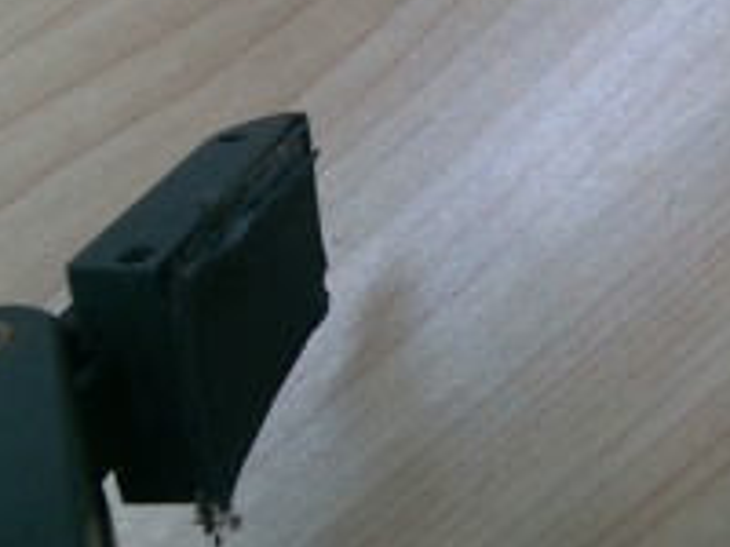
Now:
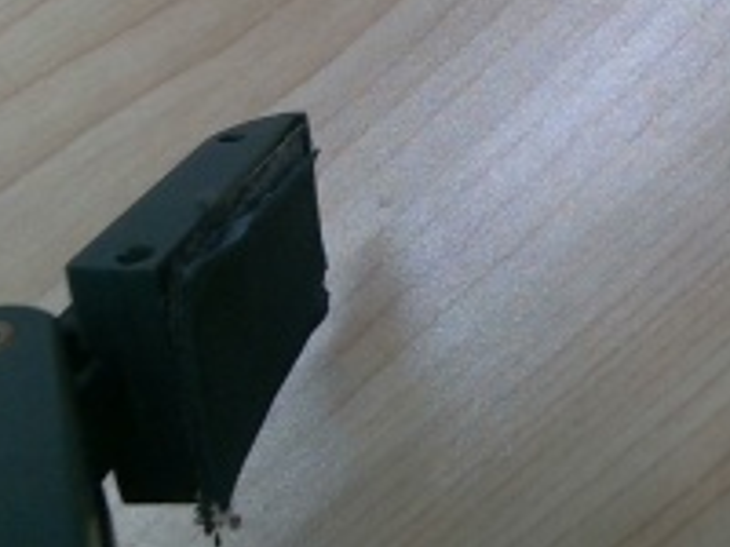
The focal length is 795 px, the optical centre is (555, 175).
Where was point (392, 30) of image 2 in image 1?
[349, 76]
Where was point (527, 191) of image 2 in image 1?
[475, 230]
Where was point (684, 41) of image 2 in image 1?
[628, 86]
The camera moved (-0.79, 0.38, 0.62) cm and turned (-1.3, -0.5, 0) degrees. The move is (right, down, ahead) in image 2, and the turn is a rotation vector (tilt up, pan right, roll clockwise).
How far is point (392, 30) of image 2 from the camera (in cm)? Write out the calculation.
Same point in image 1: (349, 76)
Lens distortion: small
Corrected for the turn = (349, 76) rotated by (1.3, 0.5, 0) degrees = (356, 58)
Shift in x = 356 - 392 = -36 px
Pixels from centre = 356 - 555 = -199 px
Depth = (focal length · move right - pixels from centre · move ahead) / shift = (795 · (-0.79) - (-199) · 0.62) / (-36) = (-628.05 - (-123.38)) / (-36) = -504.67 / (-36) = 14.0 cm
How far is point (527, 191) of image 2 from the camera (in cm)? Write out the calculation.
Same point in image 1: (475, 230)
Lens distortion: small
Corrected for the turn = (475, 230) rotated by (1.3, 0.5, 0) degrees = (482, 212)
Shift in x = 482 - 527 = -45 px
Pixels from centre = 482 - 555 = -73 px
Depth = (focal length · move right - pixels from centre · move ahead) / shift = (795 · (-0.79) - (-73) · 0.62) / (-45) = (-628.05 - (-45.26)) / (-45) = -582.79 / (-45) = 13.0 cm
